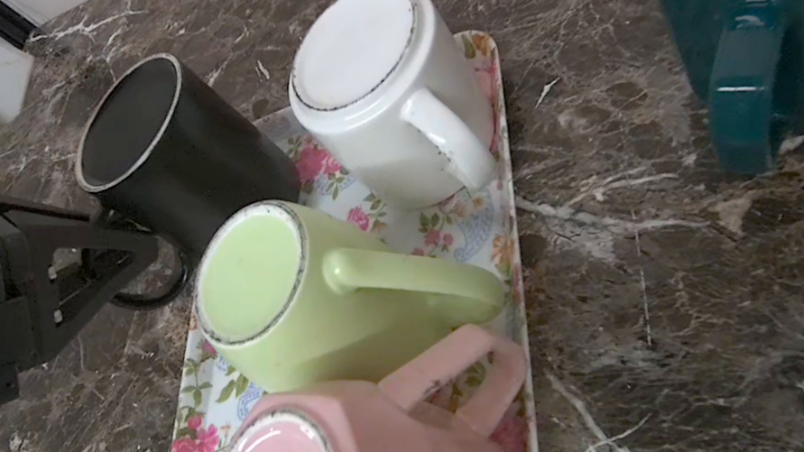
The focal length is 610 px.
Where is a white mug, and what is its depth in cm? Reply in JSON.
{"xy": [386, 91], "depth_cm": 26.8}
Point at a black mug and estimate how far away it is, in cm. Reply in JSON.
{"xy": [175, 162], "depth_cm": 30.7}
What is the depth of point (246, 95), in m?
0.47
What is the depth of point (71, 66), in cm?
68.9
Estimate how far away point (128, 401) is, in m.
0.41
